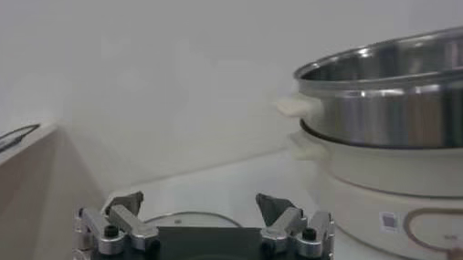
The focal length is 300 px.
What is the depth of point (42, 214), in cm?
79.2
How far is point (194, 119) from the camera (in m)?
0.710
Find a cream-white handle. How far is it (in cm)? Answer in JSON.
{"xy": [305, 150], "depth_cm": 40.5}
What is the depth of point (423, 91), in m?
0.278
